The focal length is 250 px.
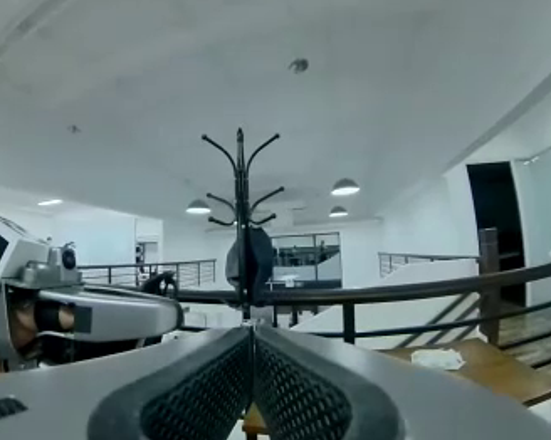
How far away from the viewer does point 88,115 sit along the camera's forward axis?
3251mm

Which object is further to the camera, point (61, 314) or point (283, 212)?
point (283, 212)

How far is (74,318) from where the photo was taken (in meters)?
0.144

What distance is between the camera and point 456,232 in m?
3.496

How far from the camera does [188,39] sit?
2.388 m

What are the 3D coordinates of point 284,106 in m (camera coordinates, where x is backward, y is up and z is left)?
(-3.845, 1.810, -0.167)

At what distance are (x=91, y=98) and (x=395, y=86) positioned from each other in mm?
4592

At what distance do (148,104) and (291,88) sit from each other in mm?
2173

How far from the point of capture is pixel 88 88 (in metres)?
2.719

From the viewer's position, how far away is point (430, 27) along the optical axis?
7.690 feet

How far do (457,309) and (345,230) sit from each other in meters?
5.388

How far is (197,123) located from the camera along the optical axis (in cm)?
398.9

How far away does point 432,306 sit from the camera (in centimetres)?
249.2

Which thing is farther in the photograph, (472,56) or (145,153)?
(145,153)

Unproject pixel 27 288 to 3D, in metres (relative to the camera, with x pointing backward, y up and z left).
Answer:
(-0.134, -0.053, 0.177)

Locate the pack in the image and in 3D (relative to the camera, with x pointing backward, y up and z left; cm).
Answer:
(440, 358), at (-86.0, -54.7, -65.4)

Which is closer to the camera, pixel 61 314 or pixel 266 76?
pixel 61 314

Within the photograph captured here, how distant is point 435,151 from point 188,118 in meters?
3.763
